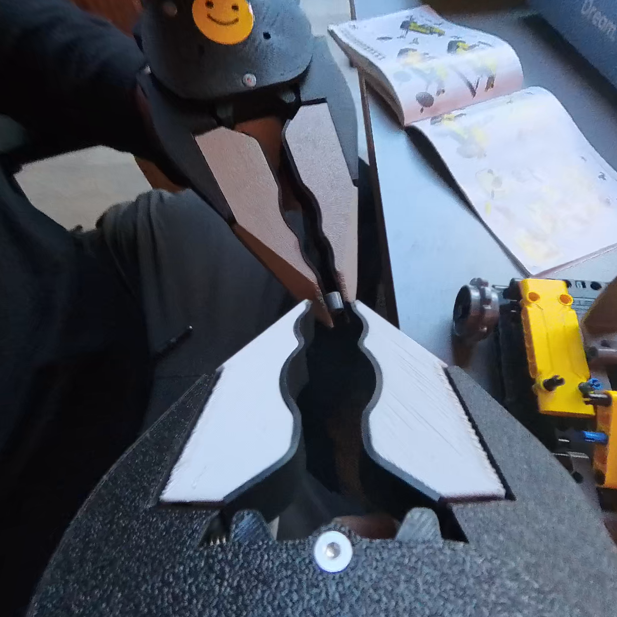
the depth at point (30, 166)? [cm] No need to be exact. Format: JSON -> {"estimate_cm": 151}
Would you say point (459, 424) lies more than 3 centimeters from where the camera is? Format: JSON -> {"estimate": true}
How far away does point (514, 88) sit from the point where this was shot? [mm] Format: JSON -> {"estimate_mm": 317}
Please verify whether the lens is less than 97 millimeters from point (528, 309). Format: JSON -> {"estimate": false}
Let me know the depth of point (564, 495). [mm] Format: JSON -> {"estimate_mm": 57}
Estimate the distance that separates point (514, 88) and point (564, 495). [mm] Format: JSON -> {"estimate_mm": 383}
